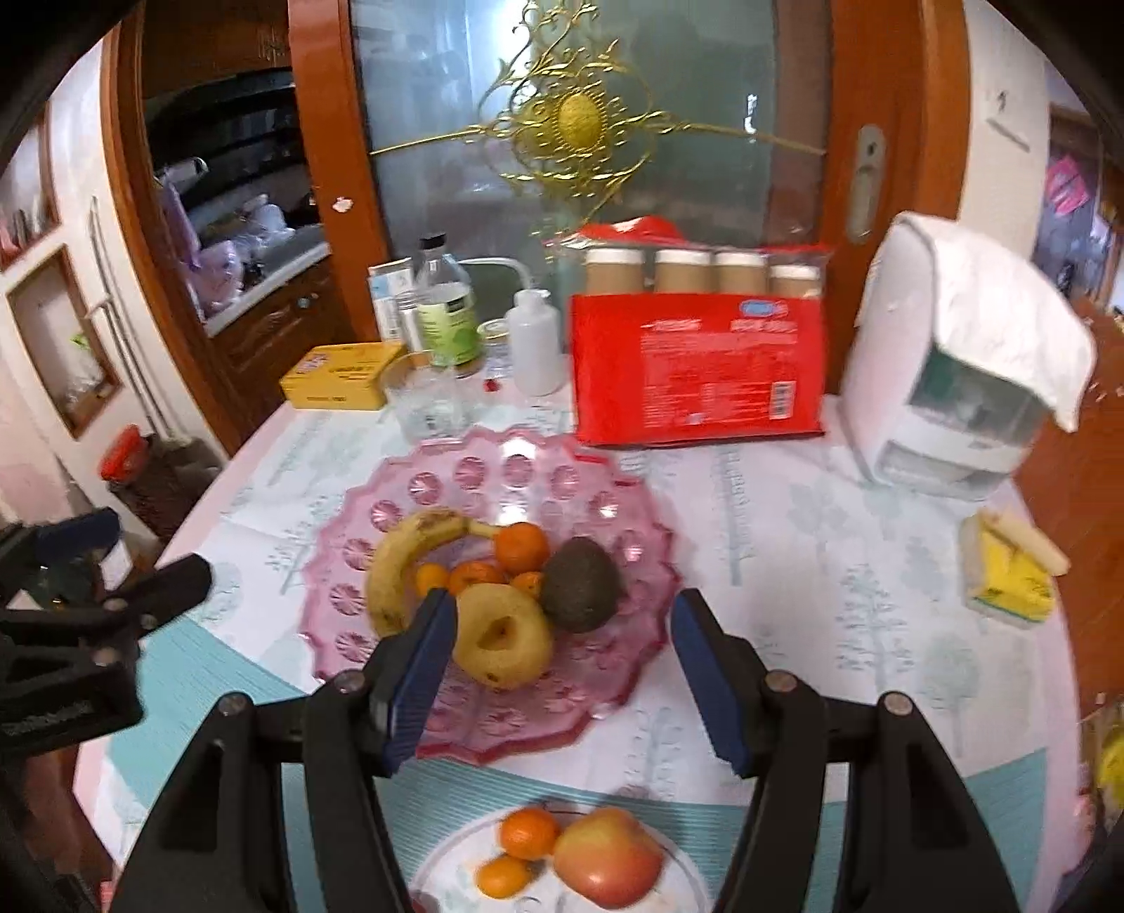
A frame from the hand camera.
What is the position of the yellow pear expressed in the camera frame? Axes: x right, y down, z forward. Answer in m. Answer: (-0.038, 0.096, 0.257)
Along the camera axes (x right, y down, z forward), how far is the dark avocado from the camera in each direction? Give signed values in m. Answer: (0.011, 0.064, 0.268)
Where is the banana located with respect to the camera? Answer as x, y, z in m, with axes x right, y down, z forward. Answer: (-0.124, 0.061, 0.308)
